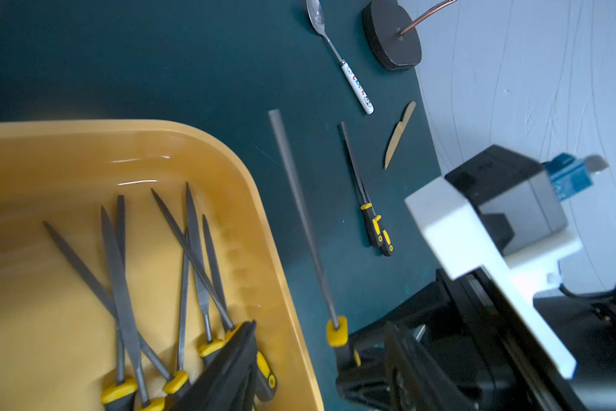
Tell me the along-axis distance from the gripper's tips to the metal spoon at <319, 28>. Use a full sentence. The forward offset of the metal spoon at <319, 28> from the gripper's fingertips along the gripper's pointing direction is 0.332 m.
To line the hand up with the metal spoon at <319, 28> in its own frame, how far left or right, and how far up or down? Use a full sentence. To center the metal spoon at <319, 28> on the tool axis, the gripper moves 0.008 m to the left and 0.145 m up.
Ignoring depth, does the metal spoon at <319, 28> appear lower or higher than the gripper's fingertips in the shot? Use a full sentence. The metal spoon at <319, 28> is higher in the shot.
